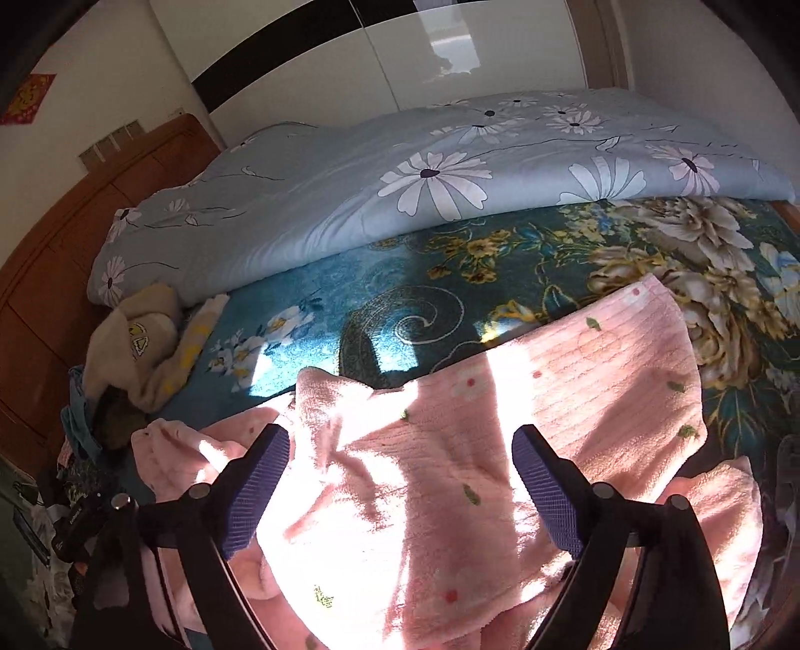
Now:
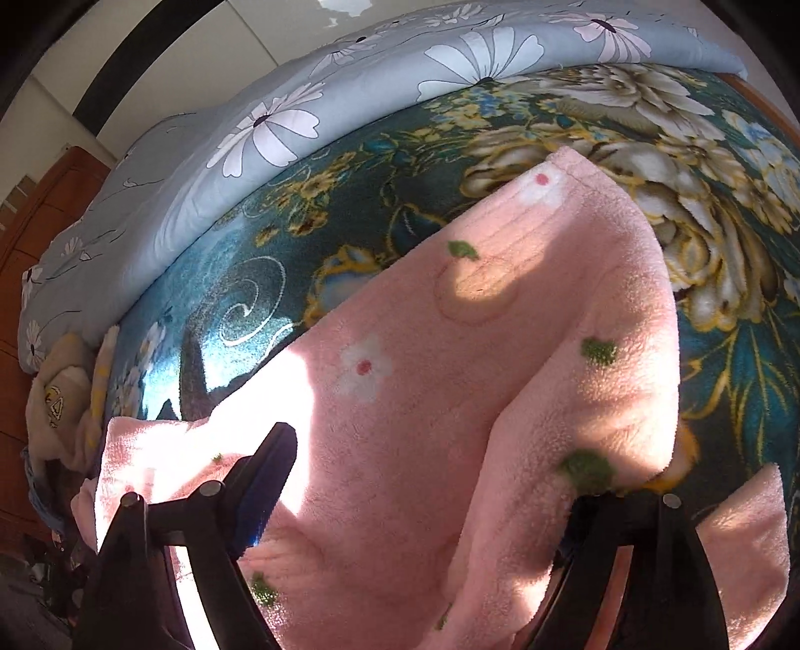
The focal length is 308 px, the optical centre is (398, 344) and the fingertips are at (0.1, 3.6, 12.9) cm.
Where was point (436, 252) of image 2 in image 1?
[579, 322]
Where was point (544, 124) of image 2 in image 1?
[638, 249]
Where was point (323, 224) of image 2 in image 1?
[492, 280]
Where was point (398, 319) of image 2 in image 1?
[557, 353]
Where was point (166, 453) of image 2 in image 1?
[357, 406]
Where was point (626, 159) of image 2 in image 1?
[682, 284]
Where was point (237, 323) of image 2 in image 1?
[416, 329]
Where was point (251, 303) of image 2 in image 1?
[431, 319]
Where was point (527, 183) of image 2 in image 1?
[628, 292]
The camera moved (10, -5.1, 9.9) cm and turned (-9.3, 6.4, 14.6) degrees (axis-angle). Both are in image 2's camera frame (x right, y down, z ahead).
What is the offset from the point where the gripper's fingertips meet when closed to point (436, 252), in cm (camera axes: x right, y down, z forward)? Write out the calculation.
Match in image 1: (579, 322)
Lens distortion: too large to triangulate
Estimated depth ≈ 14.9 cm
Right of the camera ≈ 1.9 cm
Down from the camera ≈ -4.6 cm
From the fingertips = (right, down, depth) - fingertips = (1.9, -4.6, 14.9) - (0.1, 3.6, 12.9) = (1.8, -8.2, 2.0) cm
If I closed now, would that point be between the fingertips? no
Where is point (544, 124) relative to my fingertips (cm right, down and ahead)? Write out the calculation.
Match in image 1: (638, 249)
Lens distortion: too large to triangulate
Estimated depth ≈ 17.8 cm
Right of the camera ≈ 11.6 cm
Down from the camera ≈ -17.6 cm
From the fingertips = (right, down, depth) - fingertips = (11.6, -17.6, 17.8) - (0.1, 3.6, 12.9) = (11.5, -21.2, 4.9) cm
If I closed now, would that point be between the fingertips? no
